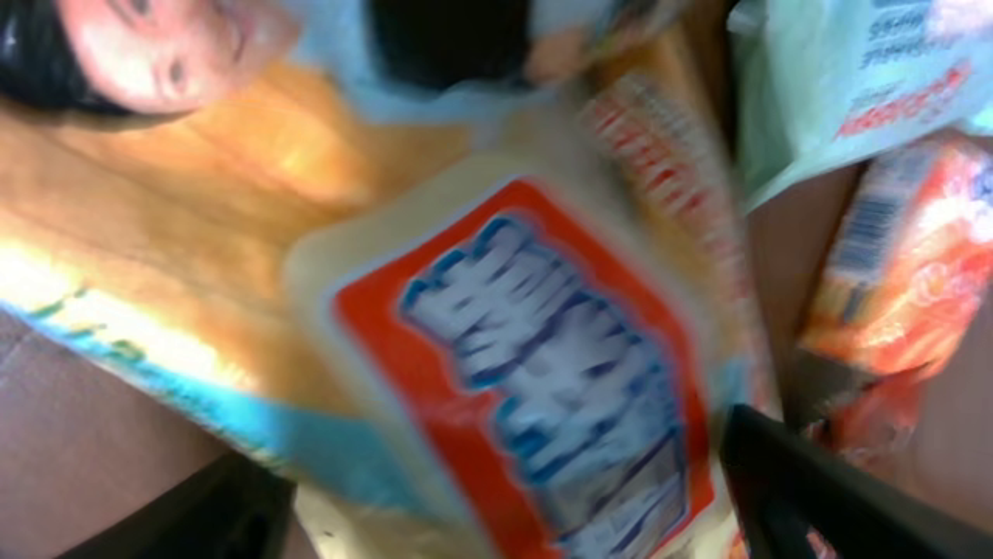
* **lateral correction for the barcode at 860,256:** right
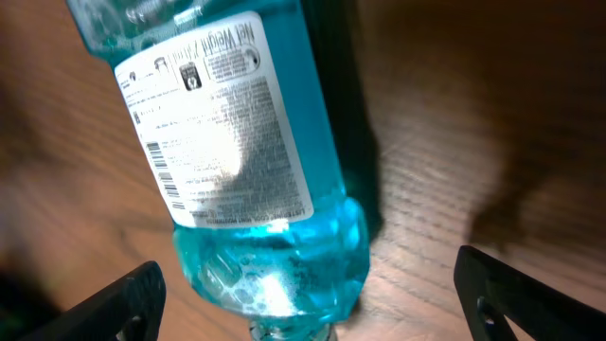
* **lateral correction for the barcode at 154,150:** left
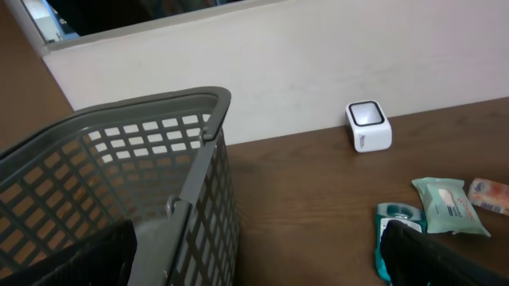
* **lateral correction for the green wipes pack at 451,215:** right
